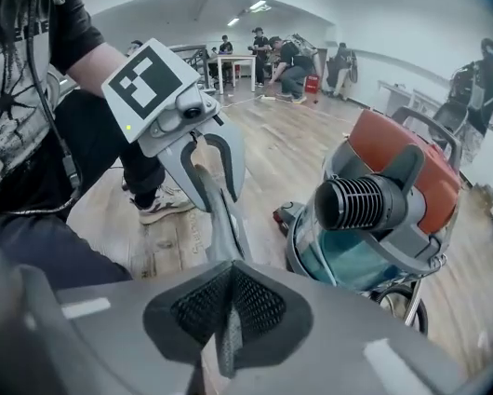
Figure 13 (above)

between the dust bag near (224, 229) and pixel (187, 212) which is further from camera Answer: pixel (187, 212)
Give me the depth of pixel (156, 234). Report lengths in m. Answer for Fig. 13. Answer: 0.471 m
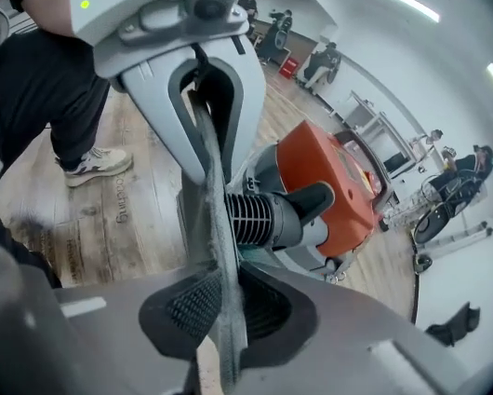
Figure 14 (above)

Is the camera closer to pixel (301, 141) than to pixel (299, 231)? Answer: no
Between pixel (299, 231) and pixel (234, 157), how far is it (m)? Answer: 0.104 m
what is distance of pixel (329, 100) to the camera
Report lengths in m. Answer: 3.088 m
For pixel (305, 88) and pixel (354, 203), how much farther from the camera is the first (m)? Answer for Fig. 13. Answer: 2.797 m
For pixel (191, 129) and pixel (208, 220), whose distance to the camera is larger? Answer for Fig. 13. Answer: pixel (208, 220)
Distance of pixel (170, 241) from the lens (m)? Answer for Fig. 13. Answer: 0.460 m
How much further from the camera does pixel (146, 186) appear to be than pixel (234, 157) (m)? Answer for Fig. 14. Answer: 0.331 m
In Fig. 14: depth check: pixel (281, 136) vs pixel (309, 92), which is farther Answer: pixel (309, 92)
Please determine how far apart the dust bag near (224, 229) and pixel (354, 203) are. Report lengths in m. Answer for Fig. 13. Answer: 0.144 m
